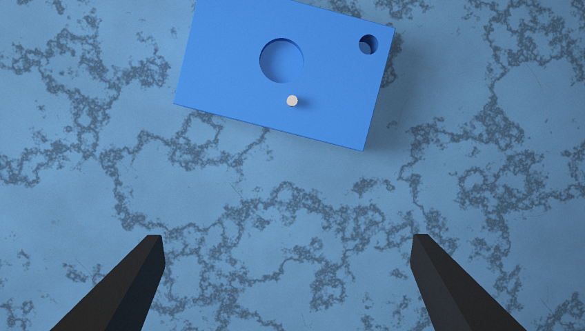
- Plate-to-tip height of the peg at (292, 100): 0.3 in
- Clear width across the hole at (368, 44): 0.5 in
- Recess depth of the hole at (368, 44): 0.8 in
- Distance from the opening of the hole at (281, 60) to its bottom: 0.3 in
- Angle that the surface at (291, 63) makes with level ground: 0°
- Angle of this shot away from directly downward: 5°
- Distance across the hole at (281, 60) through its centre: 1.0 in
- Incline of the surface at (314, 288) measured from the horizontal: 0°
